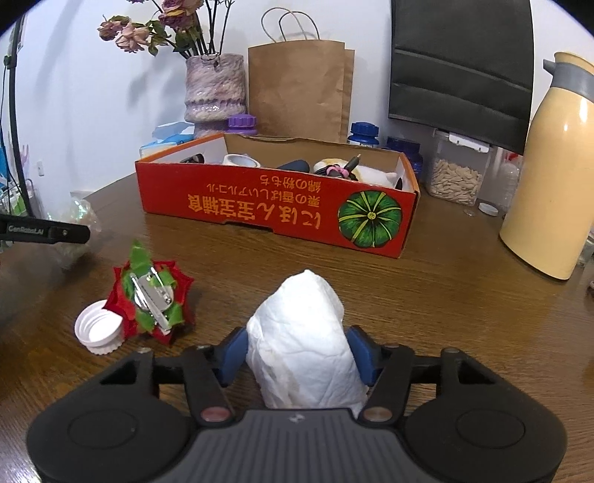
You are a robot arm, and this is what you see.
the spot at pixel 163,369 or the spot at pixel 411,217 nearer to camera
Should be the spot at pixel 163,369.
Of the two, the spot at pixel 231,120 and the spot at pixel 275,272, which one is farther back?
Looks like the spot at pixel 231,120.
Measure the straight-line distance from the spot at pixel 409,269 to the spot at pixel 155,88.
approx 78.3 cm
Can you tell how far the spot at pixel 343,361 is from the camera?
Its depth is about 11.0 cm.
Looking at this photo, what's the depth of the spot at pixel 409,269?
Maybe 24.9 cm.
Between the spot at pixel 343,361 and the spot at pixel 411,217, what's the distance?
Just about 17.3 cm.
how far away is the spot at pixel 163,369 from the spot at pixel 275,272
Around 15.5 cm.
